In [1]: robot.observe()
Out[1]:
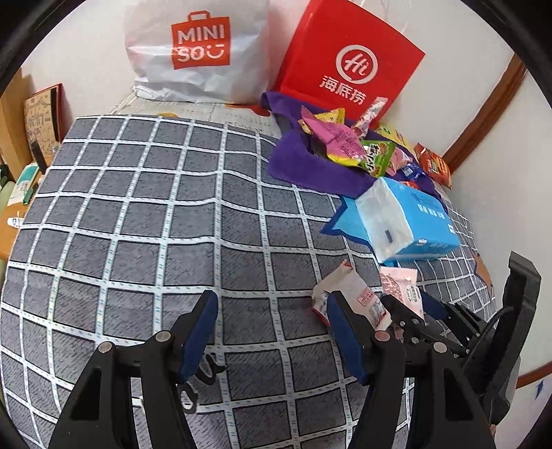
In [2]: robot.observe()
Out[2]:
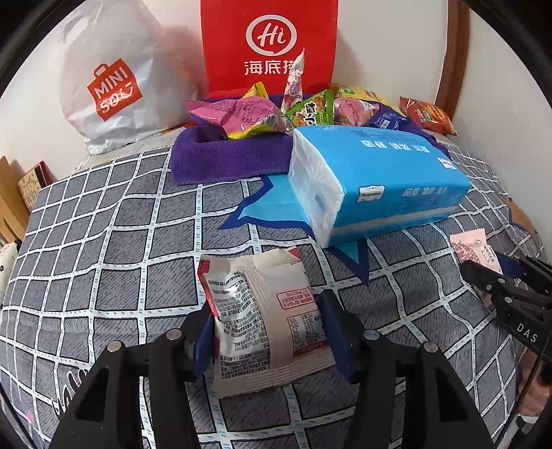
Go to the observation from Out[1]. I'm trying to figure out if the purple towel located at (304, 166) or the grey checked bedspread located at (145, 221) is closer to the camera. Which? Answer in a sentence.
Of the purple towel located at (304, 166) and the grey checked bedspread located at (145, 221), the lower depth value goes to the grey checked bedspread.
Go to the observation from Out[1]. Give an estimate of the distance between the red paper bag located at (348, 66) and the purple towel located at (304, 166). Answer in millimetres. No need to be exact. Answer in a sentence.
A string stretched from the red paper bag located at (348, 66) to the purple towel located at (304, 166) would measure 267 millimeters.
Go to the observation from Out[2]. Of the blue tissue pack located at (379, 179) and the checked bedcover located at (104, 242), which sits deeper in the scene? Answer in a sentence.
Of the blue tissue pack located at (379, 179) and the checked bedcover located at (104, 242), the more remote from the camera is the checked bedcover.
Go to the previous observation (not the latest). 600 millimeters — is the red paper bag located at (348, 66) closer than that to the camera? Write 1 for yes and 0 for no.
1
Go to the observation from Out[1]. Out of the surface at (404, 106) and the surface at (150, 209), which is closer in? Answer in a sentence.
Measured from the camera, the closer of the surface at (404, 106) and the surface at (150, 209) is the surface at (150, 209).
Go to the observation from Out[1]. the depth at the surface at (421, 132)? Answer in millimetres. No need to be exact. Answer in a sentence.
Measured from the camera, the surface at (421, 132) is 499 millimeters away.
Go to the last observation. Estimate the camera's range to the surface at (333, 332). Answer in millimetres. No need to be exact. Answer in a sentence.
Relative to the camera, the surface at (333, 332) sits at a depth of 82 millimeters.
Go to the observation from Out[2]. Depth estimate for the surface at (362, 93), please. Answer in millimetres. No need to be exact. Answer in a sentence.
Looking through the camera, the surface at (362, 93) is about 357 millimeters away.
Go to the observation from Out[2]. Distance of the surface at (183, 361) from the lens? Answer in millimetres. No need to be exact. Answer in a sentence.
In camera coordinates, the surface at (183, 361) has a depth of 62 millimeters.
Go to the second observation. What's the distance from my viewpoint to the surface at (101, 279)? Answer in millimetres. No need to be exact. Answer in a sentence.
The range from the camera to the surface at (101, 279) is 120 millimeters.
